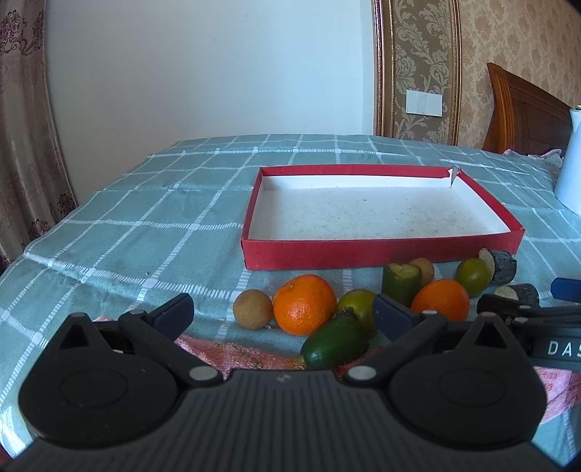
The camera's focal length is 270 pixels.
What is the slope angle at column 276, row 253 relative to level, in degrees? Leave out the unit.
86
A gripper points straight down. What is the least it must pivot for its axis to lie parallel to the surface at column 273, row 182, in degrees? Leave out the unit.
19
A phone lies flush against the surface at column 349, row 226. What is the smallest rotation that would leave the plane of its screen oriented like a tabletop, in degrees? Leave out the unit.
1
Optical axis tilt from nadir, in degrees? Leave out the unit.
56
